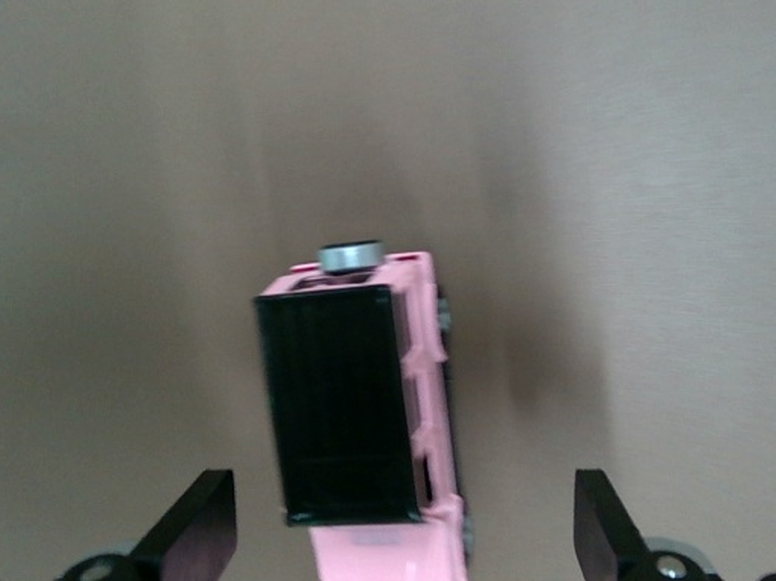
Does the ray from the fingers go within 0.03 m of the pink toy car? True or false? False
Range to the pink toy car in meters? 0.162 m
